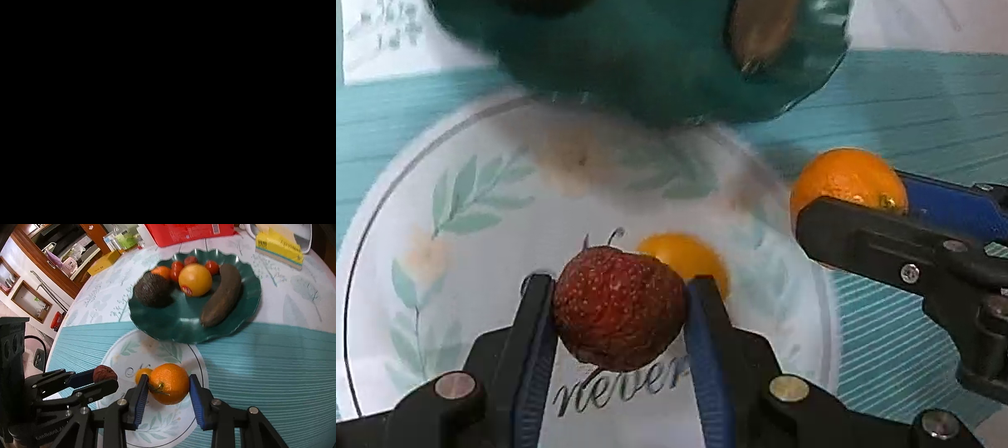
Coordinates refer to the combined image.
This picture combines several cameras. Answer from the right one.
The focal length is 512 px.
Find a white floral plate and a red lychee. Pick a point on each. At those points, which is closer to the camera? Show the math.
White floral plate: pixel (506, 265), depth ≈ 18.1 cm
Red lychee: pixel (620, 307), depth ≈ 10.8 cm
Depths: 10.8 < 18.1
Closer to the camera: red lychee
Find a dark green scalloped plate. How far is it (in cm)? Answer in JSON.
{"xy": [816, 67], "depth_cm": 23.3}
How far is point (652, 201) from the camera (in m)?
0.206
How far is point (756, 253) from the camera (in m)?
0.207
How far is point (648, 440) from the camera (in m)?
0.166
